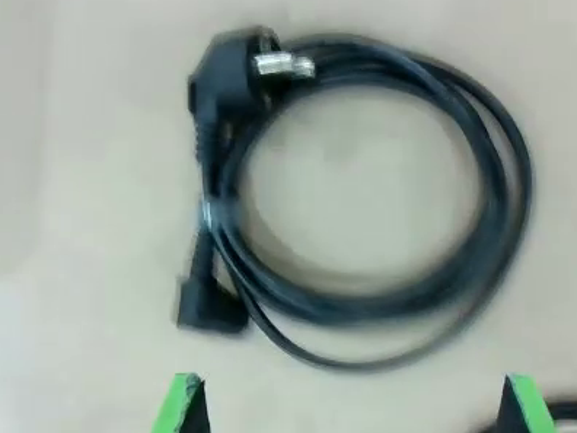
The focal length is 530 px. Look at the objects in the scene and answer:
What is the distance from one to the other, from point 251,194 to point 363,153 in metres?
0.06

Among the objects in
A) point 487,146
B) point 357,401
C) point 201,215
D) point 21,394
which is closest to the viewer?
point 487,146

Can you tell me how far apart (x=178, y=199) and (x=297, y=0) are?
11.5 centimetres

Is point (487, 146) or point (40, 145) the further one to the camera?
point (40, 145)

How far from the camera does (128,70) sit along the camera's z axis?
0.841ft

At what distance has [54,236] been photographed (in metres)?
0.29

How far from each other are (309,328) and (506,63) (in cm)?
16.4

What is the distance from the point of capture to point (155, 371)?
29.6cm

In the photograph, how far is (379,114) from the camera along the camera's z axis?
23.7 cm

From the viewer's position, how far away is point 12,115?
277 millimetres

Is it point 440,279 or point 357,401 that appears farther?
point 357,401

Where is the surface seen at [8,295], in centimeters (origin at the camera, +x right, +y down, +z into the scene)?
(-18.4, 4.9, 30.7)

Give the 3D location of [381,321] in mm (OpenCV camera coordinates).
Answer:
(46, 52, 254)

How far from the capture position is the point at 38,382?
1.051 feet

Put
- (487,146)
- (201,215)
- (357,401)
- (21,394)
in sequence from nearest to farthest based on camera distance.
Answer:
1. (487,146)
2. (201,215)
3. (357,401)
4. (21,394)

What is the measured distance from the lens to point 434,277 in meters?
0.24

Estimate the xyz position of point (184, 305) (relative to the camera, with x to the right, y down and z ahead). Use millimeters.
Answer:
(-50, 42, 247)

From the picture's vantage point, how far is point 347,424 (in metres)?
0.28

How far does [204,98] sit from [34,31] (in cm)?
12.7

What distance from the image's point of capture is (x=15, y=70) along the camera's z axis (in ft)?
0.89

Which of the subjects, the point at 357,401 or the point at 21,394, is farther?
the point at 21,394

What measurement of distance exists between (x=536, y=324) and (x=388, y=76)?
0.14 metres

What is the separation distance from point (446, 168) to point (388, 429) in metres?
0.15
